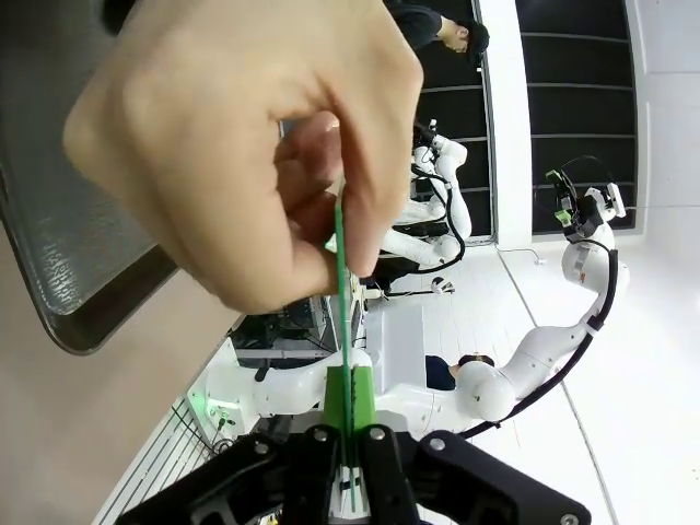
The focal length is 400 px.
How far away from the viewer does the spot at (516, 354) sit? Answer in a sentence. -> The distance between the lens and the spot at (516, 354) is 0.87 m.
Pick the nearer of the spot at (234, 317) and the spot at (257, 322). Answer in a sentence. -> Depth-wise, of the spot at (234, 317) and the spot at (257, 322), the nearer is the spot at (234, 317).
Okay, the spot at (377, 358) versus the spot at (607, 392): which one's closer to the camera? Answer in a sentence. -> Between the spot at (377, 358) and the spot at (607, 392), the one more in the foreground is the spot at (377, 358).
